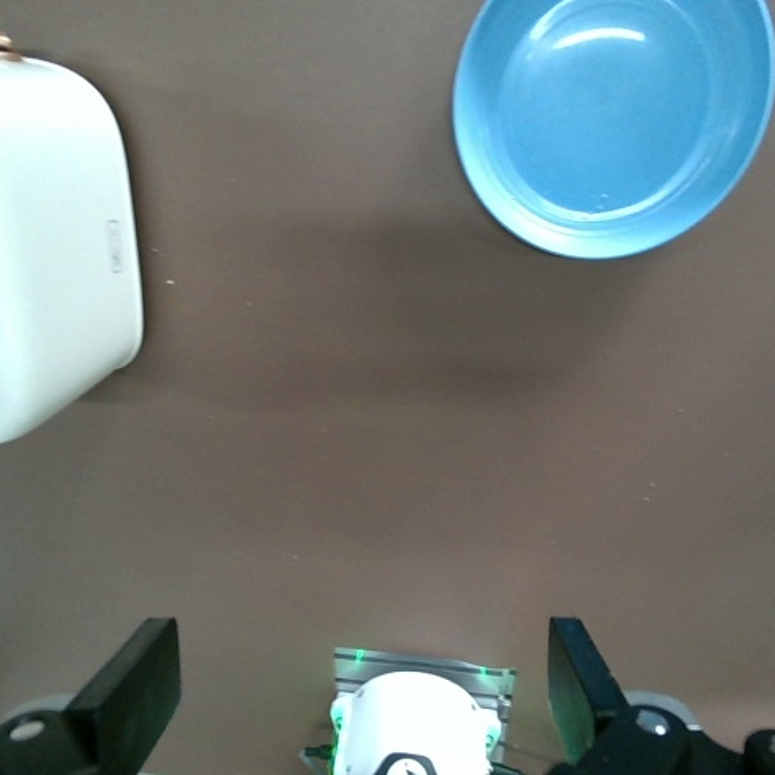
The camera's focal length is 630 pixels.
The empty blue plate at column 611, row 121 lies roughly 15 in from the fingertips.
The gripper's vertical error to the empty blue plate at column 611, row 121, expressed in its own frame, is 9 in up.
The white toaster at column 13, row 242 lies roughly 12 in from the fingertips.
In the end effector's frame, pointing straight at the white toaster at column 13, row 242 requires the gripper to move up.
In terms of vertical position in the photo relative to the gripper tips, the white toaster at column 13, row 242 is further up.
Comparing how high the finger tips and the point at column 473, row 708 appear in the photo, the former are higher.
